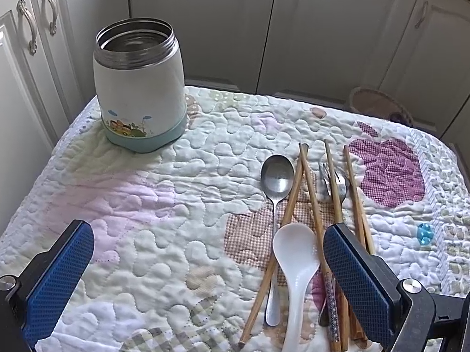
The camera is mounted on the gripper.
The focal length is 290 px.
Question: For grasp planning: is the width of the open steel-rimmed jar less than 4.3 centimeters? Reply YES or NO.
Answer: NO

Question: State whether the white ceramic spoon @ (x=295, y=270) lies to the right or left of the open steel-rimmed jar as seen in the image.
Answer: right

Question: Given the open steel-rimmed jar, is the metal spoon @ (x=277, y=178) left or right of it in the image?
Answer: right

